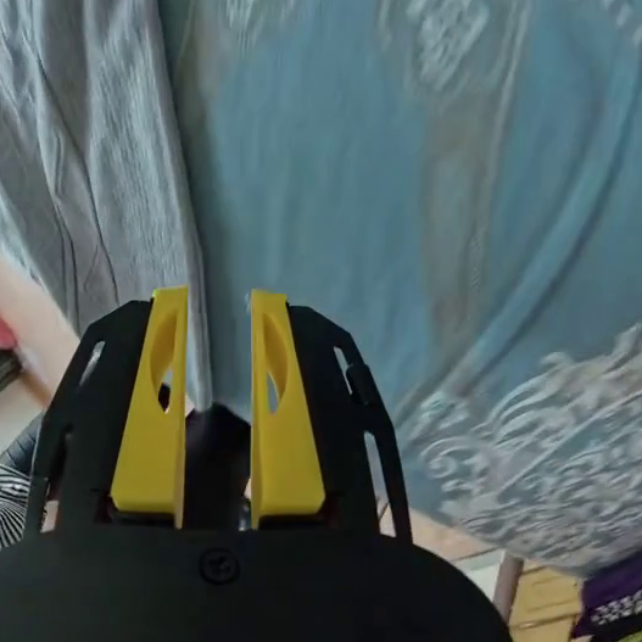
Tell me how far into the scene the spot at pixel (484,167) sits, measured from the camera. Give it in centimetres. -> 17.4 cm
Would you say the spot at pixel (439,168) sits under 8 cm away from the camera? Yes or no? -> no
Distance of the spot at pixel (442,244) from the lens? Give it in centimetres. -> 21.2 cm
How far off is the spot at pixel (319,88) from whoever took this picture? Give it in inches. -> 6.8 in
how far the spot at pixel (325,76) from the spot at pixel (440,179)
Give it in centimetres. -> 8.6 cm
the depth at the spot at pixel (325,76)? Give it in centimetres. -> 16.8 cm
